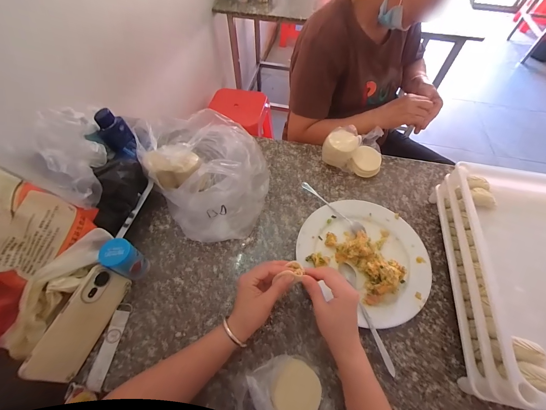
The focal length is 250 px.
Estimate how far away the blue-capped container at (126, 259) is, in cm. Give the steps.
Opposite edges: (101, 247), (148, 270)
True size parallel to the image plane ~ 9.5 cm
Size in the image = sqrt((148 - 101)**2 + (270 - 247)**2) = 52 px
Depth = focal length * true size / size in the image = 250 * 9.5 / 52 = 45.7 cm
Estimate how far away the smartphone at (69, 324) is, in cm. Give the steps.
Opposite edges: (117, 273), (40, 381)
True size parallel to the image plane ~ 21.5 cm
Size in the image = sqrt((117 - 40)**2 + (381 - 273)**2) = 133 px
Depth = focal length * true size / size in the image = 250 * 21.5 / 133 = 40.4 cm
